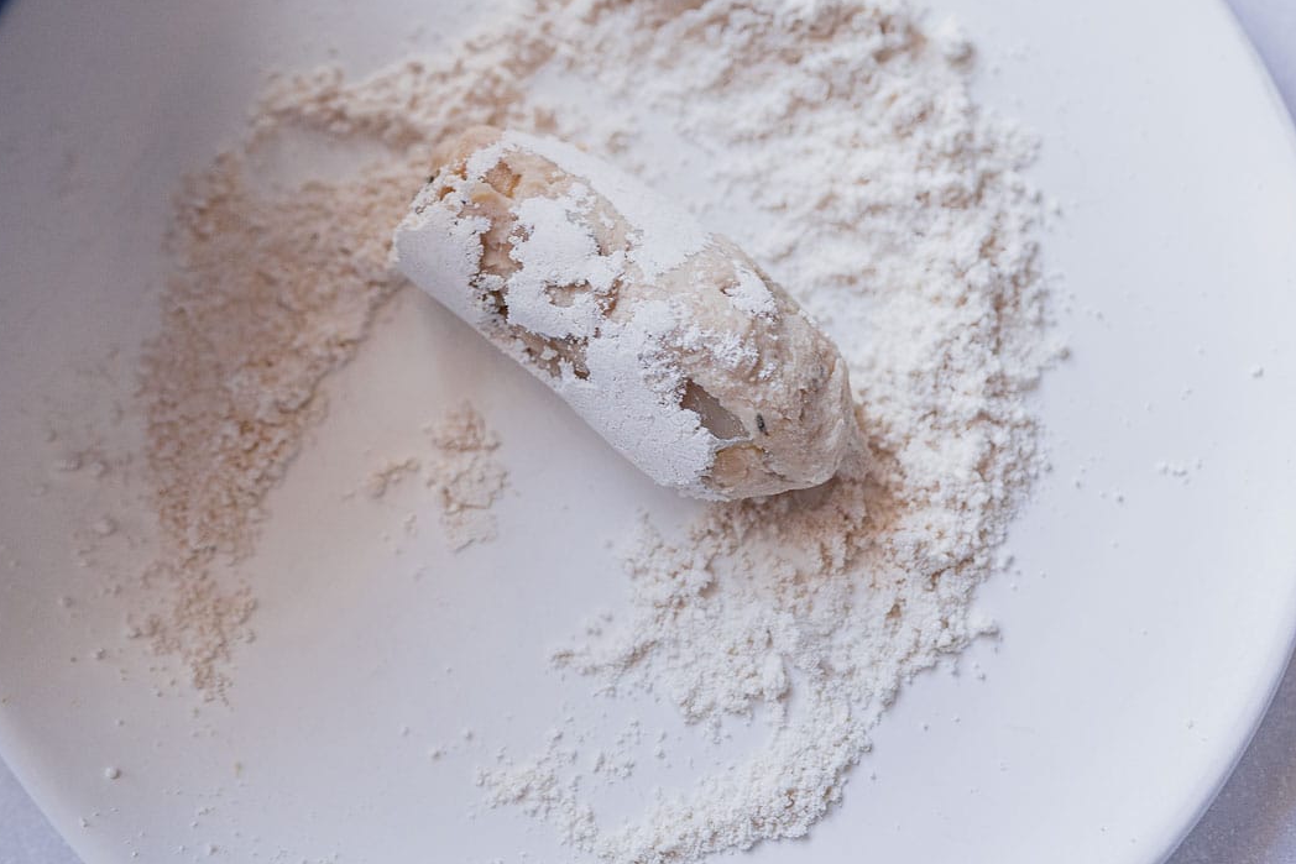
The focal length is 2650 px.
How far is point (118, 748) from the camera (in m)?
0.405
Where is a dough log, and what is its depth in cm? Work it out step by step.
Position in the image: (633, 319)
Edge pixels: (433, 177), (860, 471)
Span in the image = √((860 − 433)² + (471 − 177)²) = 518 px
Real span ≈ 7.8 cm
Depth = focal length × real span / span in the image = 2650 × 7.8 / 518 = 39.9 cm
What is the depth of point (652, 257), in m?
0.399
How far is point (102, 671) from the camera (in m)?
0.408
